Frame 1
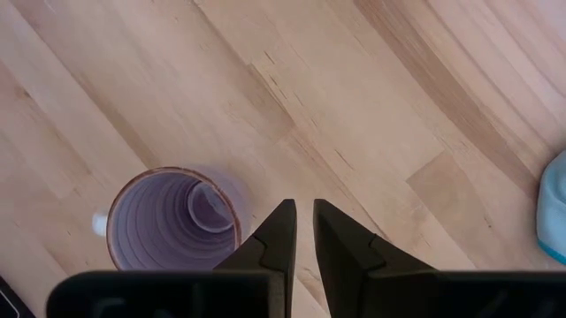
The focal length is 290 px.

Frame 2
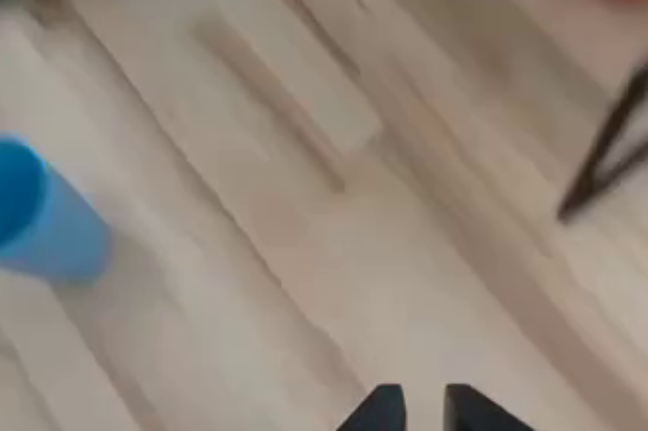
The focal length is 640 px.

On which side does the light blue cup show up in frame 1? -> right
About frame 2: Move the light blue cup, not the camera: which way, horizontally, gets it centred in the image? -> right
